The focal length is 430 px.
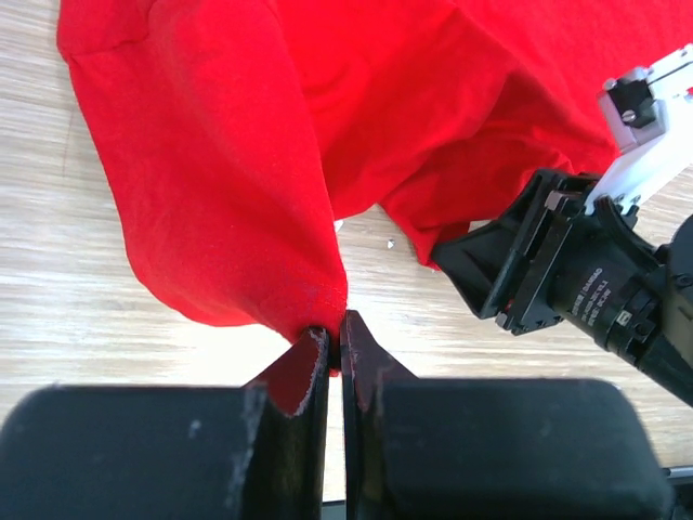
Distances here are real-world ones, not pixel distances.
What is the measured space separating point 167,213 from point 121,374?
0.409 feet

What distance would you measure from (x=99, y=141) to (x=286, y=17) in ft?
0.455

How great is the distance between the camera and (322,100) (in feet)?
0.943

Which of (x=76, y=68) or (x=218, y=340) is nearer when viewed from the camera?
(x=76, y=68)

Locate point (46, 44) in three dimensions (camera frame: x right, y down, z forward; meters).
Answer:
(-0.175, -0.126, 0.244)

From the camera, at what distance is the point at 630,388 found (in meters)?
0.440

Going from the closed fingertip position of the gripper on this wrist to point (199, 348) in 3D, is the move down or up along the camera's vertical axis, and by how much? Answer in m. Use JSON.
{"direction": "down", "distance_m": 0.041}

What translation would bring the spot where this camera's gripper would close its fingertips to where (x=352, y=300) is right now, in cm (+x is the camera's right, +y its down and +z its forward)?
(0.7, 1.1, 17.7)

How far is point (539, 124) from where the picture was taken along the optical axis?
0.325 meters

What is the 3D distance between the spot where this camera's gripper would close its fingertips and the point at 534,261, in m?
0.139

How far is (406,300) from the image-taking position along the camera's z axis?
34.1 centimetres

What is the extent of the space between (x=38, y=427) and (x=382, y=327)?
313 millimetres

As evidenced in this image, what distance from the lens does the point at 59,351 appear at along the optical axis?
0.871ft

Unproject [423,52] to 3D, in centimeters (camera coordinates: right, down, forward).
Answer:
(5.5, -15.0, 30.2)

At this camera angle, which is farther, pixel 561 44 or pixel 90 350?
pixel 561 44

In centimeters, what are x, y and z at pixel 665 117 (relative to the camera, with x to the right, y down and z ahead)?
(14.8, -6.7, 19.5)

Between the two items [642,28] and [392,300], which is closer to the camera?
[392,300]

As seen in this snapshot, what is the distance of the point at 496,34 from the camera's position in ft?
1.039

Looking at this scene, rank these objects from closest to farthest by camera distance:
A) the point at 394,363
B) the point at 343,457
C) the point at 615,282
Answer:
the point at 394,363 → the point at 615,282 → the point at 343,457

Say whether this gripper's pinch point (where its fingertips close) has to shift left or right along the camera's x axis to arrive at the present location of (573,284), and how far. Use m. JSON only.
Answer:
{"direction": "right", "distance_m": 0.123}

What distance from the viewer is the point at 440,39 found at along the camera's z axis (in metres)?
0.302

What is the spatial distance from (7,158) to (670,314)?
0.346 m

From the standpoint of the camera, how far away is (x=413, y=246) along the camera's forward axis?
0.337 meters

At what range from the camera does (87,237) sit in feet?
0.863

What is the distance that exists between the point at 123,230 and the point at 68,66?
10.0 centimetres

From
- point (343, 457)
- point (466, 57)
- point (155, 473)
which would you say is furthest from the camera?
point (343, 457)

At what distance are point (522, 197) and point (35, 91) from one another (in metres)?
0.290
